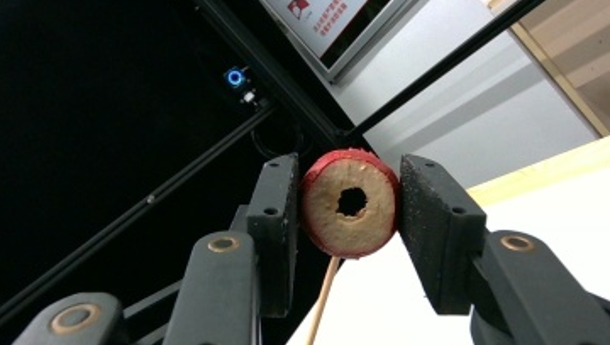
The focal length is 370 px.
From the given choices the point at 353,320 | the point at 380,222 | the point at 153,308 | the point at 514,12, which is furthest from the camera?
the point at 514,12

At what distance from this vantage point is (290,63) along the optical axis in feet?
5.667

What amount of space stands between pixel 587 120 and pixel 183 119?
1.571 m

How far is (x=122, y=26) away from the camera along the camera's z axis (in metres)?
1.507

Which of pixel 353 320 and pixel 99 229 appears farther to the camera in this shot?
pixel 99 229

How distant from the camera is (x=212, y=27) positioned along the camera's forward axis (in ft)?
5.590

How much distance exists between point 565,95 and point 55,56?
1885 mm

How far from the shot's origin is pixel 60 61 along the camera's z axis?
135.2 cm

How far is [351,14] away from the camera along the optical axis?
5.339 ft

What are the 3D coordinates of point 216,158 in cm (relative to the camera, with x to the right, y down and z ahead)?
(-36.0, -5.9, 151.4)

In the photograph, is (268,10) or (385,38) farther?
(268,10)

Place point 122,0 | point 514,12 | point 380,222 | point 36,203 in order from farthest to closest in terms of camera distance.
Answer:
point 122,0, point 36,203, point 514,12, point 380,222

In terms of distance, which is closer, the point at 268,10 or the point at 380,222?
the point at 380,222

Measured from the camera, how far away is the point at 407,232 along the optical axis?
10.0cm

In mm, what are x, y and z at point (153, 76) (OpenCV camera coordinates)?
(-615, -389, 1513)

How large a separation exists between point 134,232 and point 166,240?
11.1 cm

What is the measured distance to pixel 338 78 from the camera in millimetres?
1879

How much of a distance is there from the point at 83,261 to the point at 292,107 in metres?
0.978

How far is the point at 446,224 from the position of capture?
74 millimetres

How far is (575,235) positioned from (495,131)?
1.421 m

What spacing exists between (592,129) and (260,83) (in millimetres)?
1370

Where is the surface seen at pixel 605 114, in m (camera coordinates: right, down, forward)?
(1.149, -0.223, 1.343)

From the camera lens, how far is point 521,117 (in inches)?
57.29
